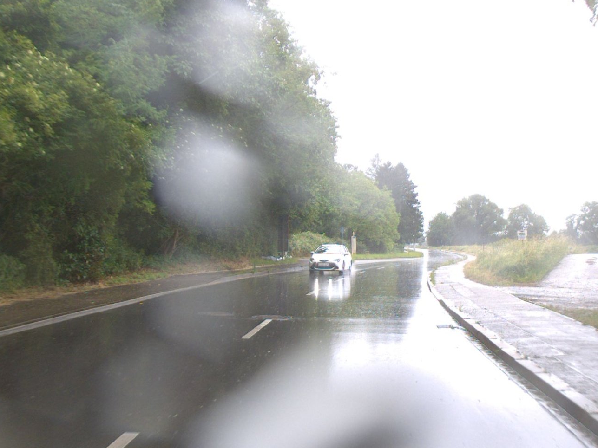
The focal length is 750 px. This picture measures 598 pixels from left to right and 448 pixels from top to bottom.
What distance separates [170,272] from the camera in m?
29.1

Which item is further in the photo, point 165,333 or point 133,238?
point 133,238

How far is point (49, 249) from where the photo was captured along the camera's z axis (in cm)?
2109

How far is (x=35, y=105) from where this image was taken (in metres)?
17.4

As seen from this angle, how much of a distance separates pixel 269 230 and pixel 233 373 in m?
37.9

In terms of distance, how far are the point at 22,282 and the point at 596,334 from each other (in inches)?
558

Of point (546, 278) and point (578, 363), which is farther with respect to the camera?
point (546, 278)

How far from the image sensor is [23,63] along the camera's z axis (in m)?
21.5

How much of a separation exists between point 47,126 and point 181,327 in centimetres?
1481

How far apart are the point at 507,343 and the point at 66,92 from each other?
13013 millimetres

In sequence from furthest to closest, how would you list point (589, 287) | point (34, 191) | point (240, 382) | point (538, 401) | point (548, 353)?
point (589, 287), point (34, 191), point (548, 353), point (240, 382), point (538, 401)

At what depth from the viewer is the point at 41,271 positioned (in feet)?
66.0

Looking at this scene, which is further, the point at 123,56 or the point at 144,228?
the point at 144,228

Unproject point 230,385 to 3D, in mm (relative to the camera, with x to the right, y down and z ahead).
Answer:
(-724, 1627, 7972)

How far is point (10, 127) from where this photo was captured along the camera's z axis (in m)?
15.6

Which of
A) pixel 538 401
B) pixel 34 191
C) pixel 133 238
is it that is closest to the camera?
pixel 538 401

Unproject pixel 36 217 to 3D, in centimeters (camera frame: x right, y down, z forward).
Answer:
(-688, -15, 2039)

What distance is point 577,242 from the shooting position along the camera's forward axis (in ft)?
135

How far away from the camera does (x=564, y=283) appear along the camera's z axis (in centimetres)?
2452

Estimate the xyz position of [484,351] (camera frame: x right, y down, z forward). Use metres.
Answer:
(2.75, 1.79, 10.89)

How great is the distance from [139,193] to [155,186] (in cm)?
161

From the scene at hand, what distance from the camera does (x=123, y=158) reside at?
2095cm

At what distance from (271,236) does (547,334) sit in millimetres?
36712
